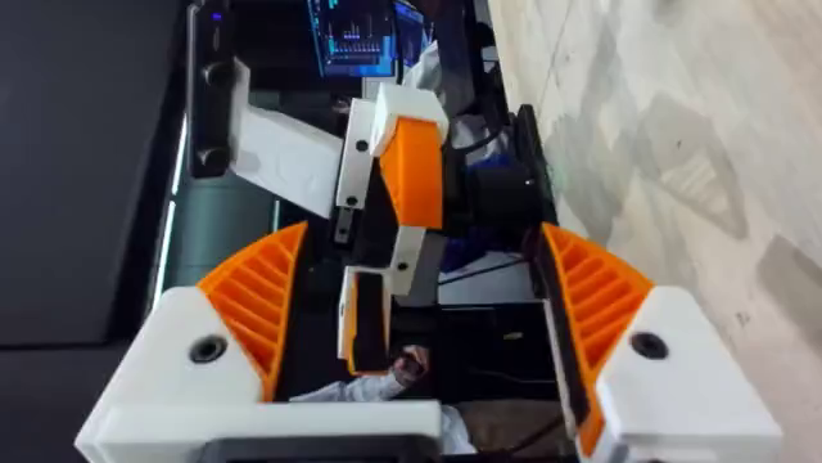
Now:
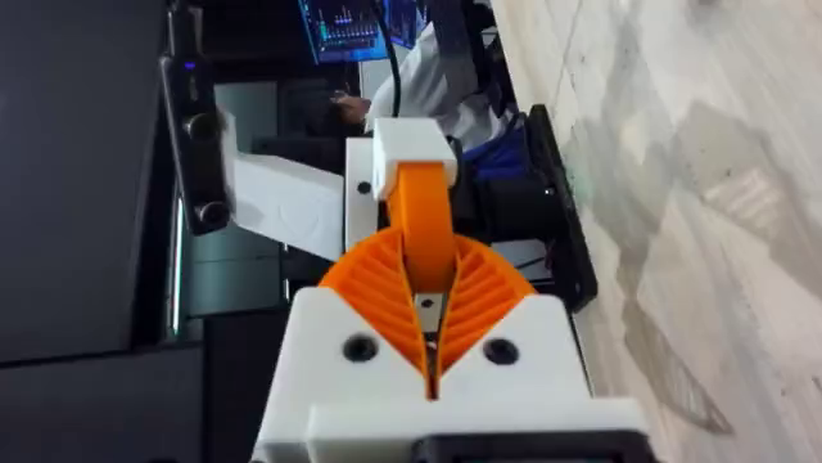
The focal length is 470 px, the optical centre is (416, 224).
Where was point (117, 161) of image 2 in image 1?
[114, 152]
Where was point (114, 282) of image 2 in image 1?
[96, 272]
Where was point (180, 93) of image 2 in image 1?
[204, 41]
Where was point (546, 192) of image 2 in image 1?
[527, 182]
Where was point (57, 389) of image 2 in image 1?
[22, 376]
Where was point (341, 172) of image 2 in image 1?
[340, 134]
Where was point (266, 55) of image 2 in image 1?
[273, 64]
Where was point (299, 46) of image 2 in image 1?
[307, 58]
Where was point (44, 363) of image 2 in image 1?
[13, 348]
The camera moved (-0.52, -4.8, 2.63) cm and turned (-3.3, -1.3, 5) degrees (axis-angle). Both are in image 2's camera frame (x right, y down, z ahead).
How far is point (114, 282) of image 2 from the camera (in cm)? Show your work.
In image 1: (96, 272)
Lens distortion: small
Without the rotation = (96, 272) rotated by (3.3, 1.3, -5) degrees = (117, 271)
Parallax in y = 271 - 282 = -11 px
Pixels from centre = 271 - 224 = 47 px
Depth = (focal length * move down - pixels from centre * move ahead) / parallax = (470 * (-4.8) - 47 * 2.63) / (-11) = (-2256 - 123.61) / (-11) = -2379.61 / (-11) = 216.3 cm
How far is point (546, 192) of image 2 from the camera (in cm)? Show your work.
In image 1: (527, 182)
Lens distortion: small
Without the rotation = (527, 182) rotated by (3.3, 1.3, -5) degrees = (534, 144)
Parallax in y = 144 - 192 = -48 px
Pixels from centre = 144 - 224 = -80 px
Depth = (focal length * move down - pixels from centre * move ahead) / parallax = (470 * (-4.8) - (-80) * 2.63) / (-48) = (-2256 - (-210.4)) / (-48) = -2045.6 / (-48) = 42.6 cm
